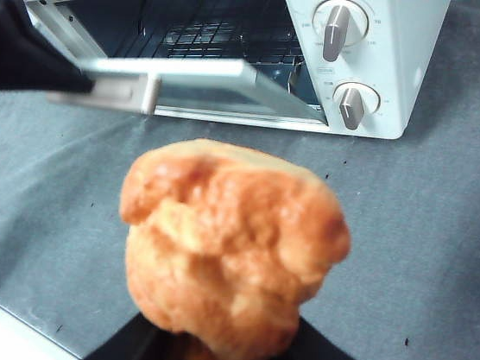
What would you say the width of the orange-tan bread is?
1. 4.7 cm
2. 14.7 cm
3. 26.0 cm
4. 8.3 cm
1
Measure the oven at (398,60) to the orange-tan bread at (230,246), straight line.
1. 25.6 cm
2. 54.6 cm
1
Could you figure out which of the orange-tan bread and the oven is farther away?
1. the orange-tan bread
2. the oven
2
